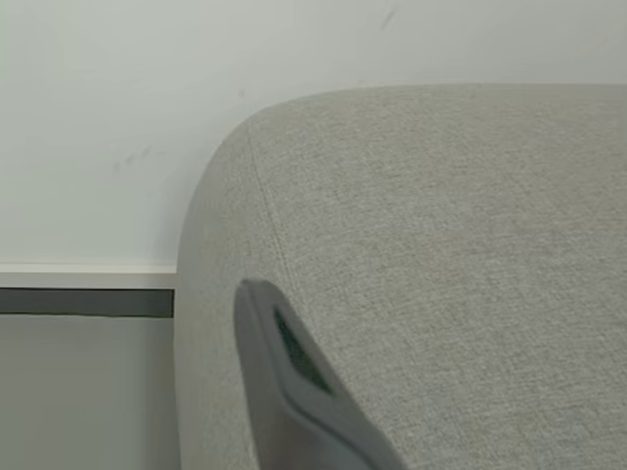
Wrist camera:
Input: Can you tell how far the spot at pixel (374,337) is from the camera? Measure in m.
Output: roughly 0.298 m
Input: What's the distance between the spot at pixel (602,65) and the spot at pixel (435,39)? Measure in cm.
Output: roughly 16.0 cm
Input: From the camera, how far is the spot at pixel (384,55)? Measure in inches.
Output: roughly 25.9 in
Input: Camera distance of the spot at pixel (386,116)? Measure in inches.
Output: roughly 17.7 in
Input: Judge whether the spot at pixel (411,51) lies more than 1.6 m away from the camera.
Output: no
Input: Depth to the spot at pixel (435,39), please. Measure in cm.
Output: roughly 66.1 cm
